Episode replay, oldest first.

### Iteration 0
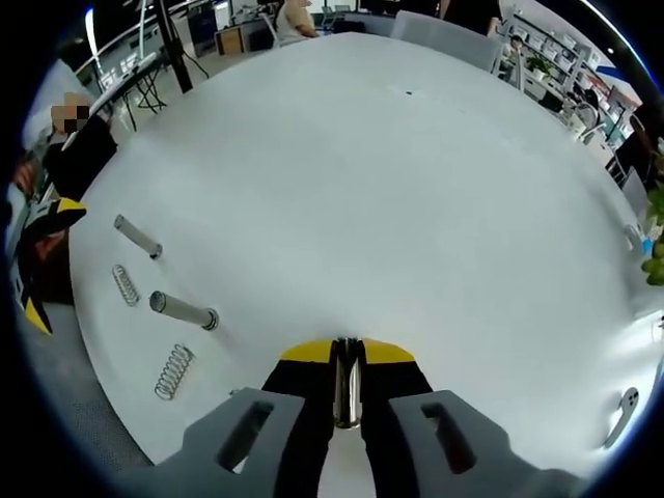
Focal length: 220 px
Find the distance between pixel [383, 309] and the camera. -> 14.0 centimeters.

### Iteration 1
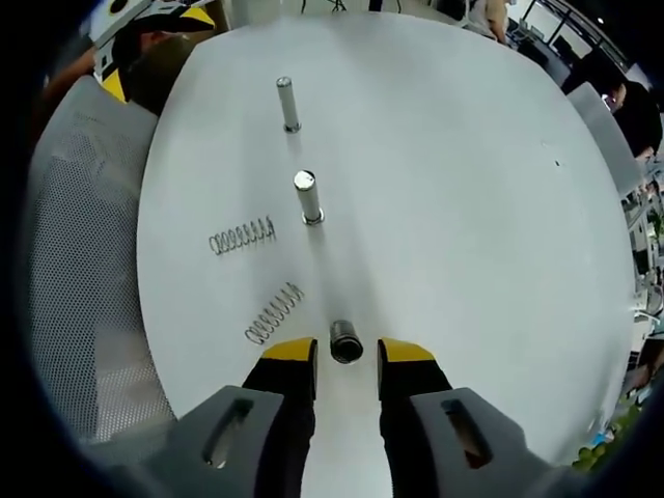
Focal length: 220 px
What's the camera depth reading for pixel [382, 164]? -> 18.0 centimeters.
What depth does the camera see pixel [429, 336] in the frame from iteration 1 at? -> 14.9 centimeters.

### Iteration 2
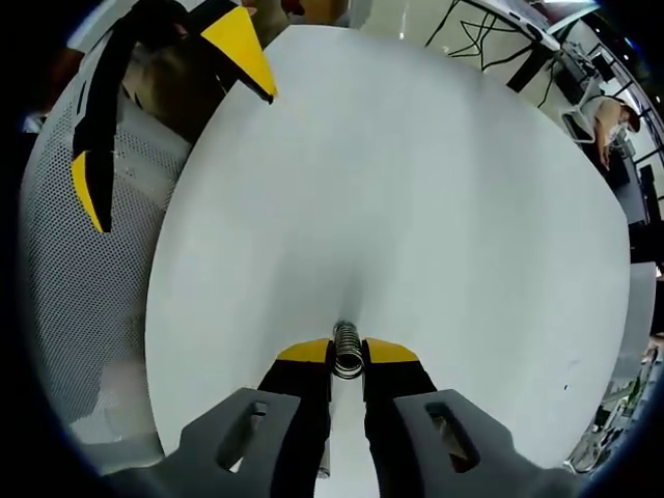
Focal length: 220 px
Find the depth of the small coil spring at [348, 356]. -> 10.2 centimeters.
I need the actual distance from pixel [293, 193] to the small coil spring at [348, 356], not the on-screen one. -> 12.5 centimeters.
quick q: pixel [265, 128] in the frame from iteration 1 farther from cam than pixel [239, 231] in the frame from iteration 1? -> Yes.
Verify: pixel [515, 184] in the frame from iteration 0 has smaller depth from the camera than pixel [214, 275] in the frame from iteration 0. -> No.
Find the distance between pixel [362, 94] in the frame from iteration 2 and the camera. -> 19.0 centimeters.
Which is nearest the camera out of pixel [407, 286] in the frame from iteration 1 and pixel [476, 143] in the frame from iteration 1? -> Pixel [407, 286] in the frame from iteration 1.
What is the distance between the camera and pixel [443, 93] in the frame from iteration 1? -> 21.4 centimeters.
